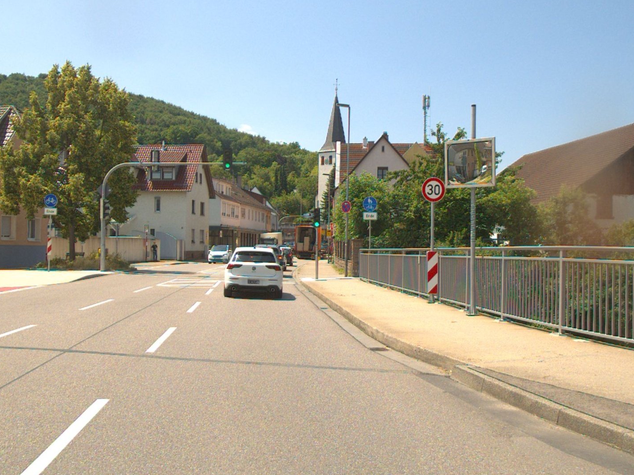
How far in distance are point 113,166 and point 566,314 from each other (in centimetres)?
3161

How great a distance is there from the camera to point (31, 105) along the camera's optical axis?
38.9m

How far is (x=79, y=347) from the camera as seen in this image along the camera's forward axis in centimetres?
1009

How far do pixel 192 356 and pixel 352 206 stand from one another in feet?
86.9

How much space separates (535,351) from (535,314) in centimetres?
261

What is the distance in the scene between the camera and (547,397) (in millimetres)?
6778

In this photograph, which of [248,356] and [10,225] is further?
[10,225]

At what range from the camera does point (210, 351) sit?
396 inches

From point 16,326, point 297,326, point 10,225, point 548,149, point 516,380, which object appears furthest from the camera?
point 548,149

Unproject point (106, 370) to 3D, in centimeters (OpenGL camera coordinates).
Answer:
(-251, -151, -844)

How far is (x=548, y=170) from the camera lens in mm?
54099

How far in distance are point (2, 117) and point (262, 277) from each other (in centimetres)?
3062

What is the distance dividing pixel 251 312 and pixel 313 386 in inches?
340

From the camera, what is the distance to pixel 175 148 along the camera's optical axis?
76.8 meters

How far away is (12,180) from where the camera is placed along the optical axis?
117 feet

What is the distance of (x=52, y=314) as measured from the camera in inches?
572

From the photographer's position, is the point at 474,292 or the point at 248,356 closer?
the point at 248,356

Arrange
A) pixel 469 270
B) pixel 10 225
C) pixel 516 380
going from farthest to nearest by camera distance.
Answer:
pixel 10 225, pixel 469 270, pixel 516 380

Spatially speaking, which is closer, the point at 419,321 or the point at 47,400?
the point at 47,400

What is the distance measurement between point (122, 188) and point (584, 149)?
109 feet

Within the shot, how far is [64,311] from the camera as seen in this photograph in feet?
49.8

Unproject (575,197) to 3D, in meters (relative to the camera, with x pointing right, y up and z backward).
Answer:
(13.03, 1.90, -36.67)

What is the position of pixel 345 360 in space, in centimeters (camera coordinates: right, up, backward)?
(37, -155, -946)
